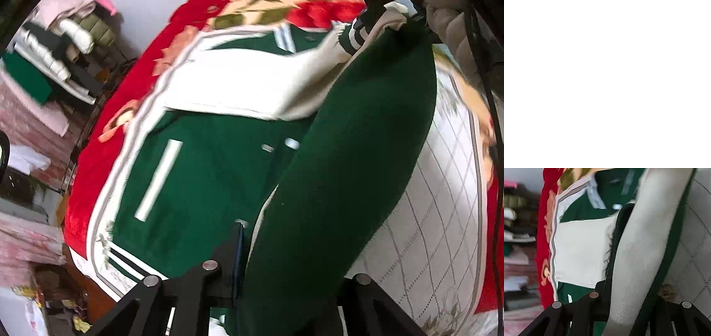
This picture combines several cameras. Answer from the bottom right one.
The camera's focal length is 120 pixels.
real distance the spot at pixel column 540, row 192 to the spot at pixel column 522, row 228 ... 53.5 cm
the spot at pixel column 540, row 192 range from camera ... 133.8 cm
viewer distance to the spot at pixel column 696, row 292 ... 19.0 cm
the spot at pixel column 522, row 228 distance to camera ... 128.6 cm
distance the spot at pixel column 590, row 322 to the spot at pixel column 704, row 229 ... 25.0 cm
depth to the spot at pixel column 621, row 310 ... 7.1 cm
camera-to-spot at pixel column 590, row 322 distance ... 6.2 cm
